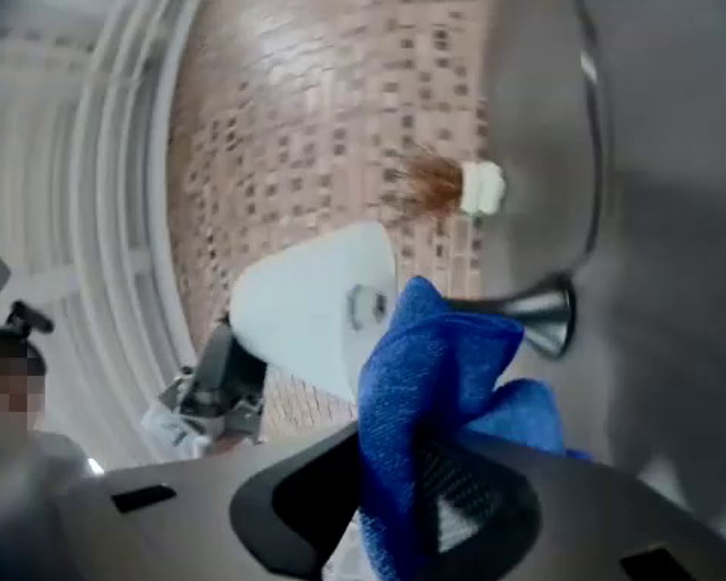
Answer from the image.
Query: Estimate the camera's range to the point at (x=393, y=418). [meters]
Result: Somewhere near 0.09 meters.
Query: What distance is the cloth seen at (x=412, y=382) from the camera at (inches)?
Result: The cloth seen at (x=412, y=382) sits about 4 inches away.
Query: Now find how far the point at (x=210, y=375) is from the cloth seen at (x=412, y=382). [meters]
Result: Around 0.23 meters, point to point.
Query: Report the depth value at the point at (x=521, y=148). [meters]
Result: I'd say 0.30 meters.
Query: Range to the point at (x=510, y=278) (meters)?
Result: 0.40 meters from the camera.
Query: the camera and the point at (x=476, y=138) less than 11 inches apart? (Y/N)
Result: N.
